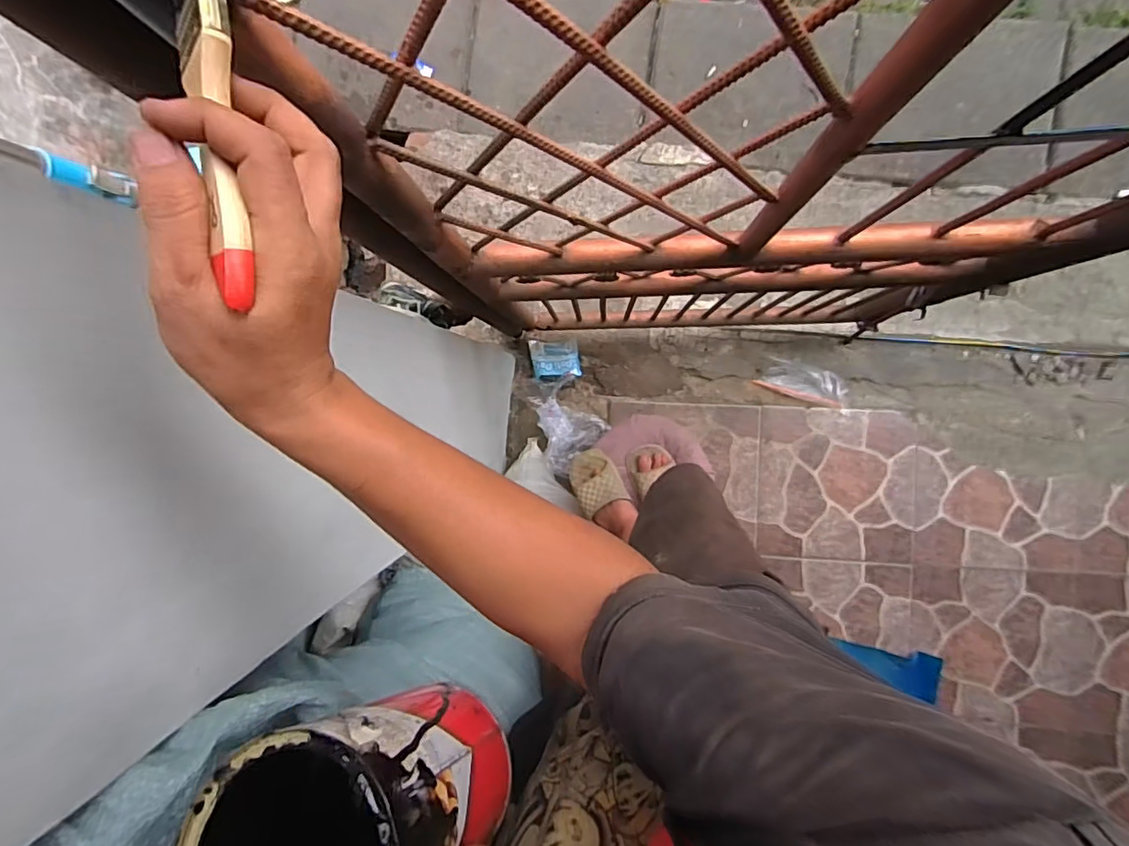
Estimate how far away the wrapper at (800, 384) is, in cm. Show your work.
Edges: (754, 380), (846, 406)
Physical size ≈ 26.2 cm
Size in the image = √((846 − 754)² + (406 − 380)²) = 96 px
Focal length ≈ 540 px
Depth = focal length × physical size ÷ size in the image = 540 × 26.2 ÷ 96 = 147.4 cm
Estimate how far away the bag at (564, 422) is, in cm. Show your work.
Edges: (536, 380), (564, 479)
Physical size ≈ 28.5 cm
Size in the image = √((564 − 536)² + (479 − 380)²) = 103 px
Depth = focal length × physical size ÷ size in the image = 540 × 28.5 ÷ 103 = 149.4 cm
